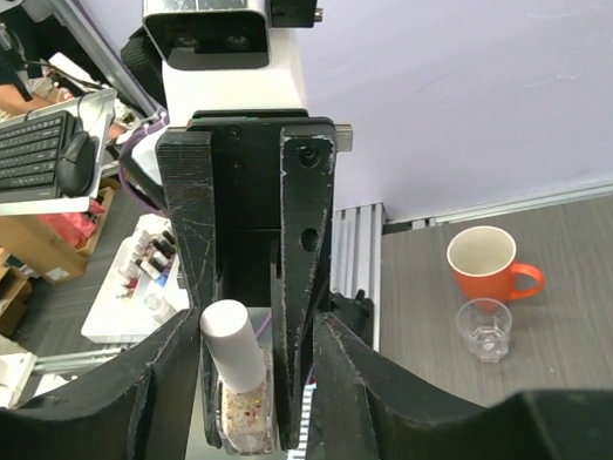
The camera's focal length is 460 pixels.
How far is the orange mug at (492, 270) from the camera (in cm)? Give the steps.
Physical size ≈ 11.7 cm
Edges: (460, 233), (517, 300)
Size in pixels = √((517 − 460)² + (300 − 233)²) = 88 px
Depth = focal length × physical size / size in pixels = 460 × 11.7 / 88 = 61.2 cm
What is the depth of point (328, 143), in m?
0.172
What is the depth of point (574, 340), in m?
0.569
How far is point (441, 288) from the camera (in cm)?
69.9
